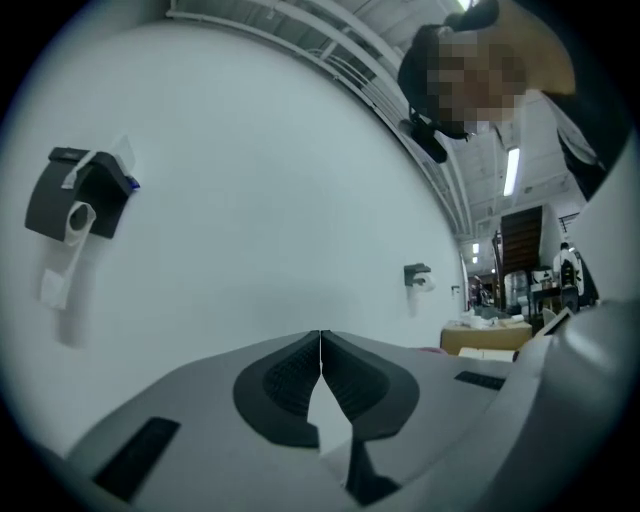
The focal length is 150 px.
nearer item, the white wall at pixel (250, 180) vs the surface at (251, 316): The surface at (251, 316).
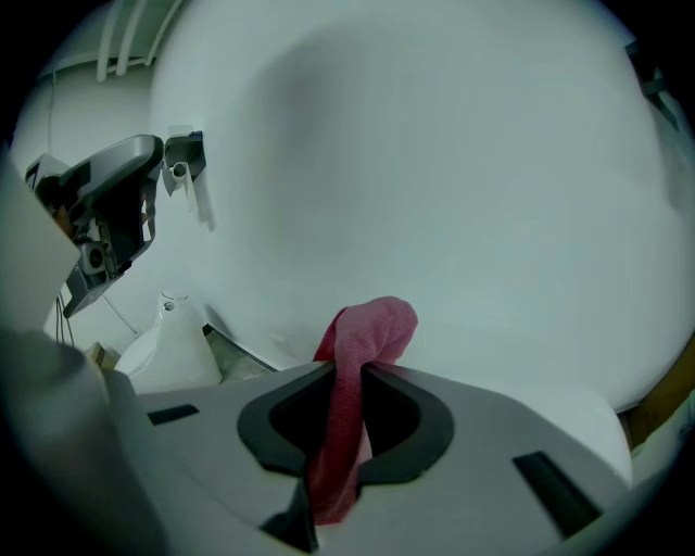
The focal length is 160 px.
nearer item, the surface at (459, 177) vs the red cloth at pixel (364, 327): The red cloth at pixel (364, 327).
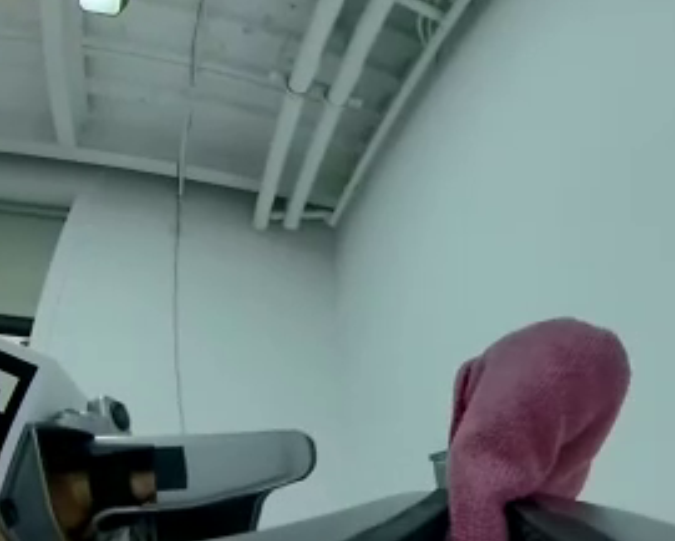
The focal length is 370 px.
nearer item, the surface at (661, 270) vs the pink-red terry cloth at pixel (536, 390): The pink-red terry cloth at pixel (536, 390).
